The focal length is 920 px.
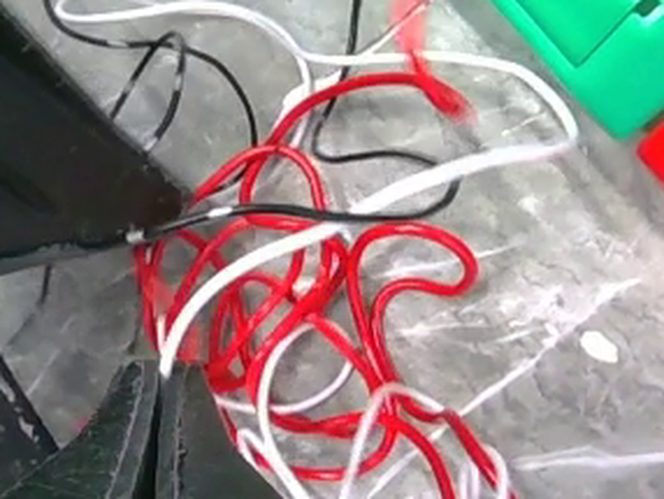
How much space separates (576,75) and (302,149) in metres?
0.07

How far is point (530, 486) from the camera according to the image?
0.701ft

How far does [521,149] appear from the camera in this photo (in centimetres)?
21.0

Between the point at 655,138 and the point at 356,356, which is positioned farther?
the point at 356,356

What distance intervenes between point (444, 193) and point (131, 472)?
0.14 meters

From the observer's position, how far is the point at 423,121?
216 mm

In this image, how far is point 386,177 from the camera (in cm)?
21.9

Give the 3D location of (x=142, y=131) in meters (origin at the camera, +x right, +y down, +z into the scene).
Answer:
(-0.050, -0.031, 0.237)

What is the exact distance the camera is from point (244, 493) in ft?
0.29

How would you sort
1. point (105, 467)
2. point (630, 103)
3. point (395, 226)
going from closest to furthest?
point (105, 467) < point (630, 103) < point (395, 226)

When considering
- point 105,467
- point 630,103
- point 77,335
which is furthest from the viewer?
point 77,335

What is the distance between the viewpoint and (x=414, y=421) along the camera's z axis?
22.0 centimetres

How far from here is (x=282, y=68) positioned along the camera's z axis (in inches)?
8.85

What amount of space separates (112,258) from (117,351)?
0.083ft

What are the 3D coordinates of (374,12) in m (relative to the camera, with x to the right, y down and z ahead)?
(0.009, -0.055, 0.217)

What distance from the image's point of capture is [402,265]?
219 mm

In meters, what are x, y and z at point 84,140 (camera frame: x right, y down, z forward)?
(-0.052, -0.023, 0.187)

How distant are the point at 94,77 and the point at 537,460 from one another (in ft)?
0.48

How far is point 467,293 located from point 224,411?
0.07 metres

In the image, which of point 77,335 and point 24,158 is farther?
point 77,335

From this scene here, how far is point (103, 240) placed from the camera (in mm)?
194
